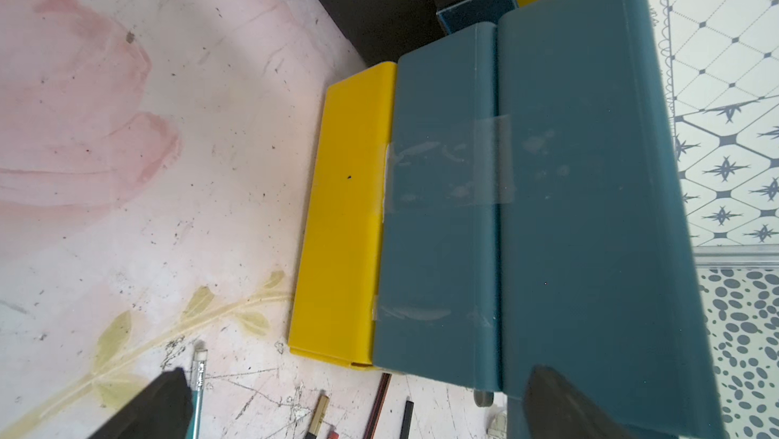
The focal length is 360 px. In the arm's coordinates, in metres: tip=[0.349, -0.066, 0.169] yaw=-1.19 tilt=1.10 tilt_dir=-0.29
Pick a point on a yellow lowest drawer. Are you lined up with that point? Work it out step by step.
Yellow lowest drawer: at (346, 220)
Spot straight below the gripper: (131, 351)
Gap right in the image ≈ 0.107 m
Gap up in the image ≈ 0.076 m
Image right, in the arm's axes = (cos(yaw), sin(yaw)) = (cos(-1.19), sin(-1.19)) = (0.372, -0.928)
Image up, in the arm's axes = (-sin(yaw), cos(yaw)) = (0.928, 0.372)
Move = gap right * image right + gap up * image up = 0.107 * (0.372, -0.928) + 0.076 * (0.928, 0.372) = (0.110, -0.071) m
Goal = tip + move = (0.349, -0.066) + (0.110, -0.071) = (0.459, -0.137) m
Length of the move = sqrt(0.110^2 + (-0.071)^2) = 0.131 m
Lined up (within 0.02 m)? 0.131 >= 0.02, so no
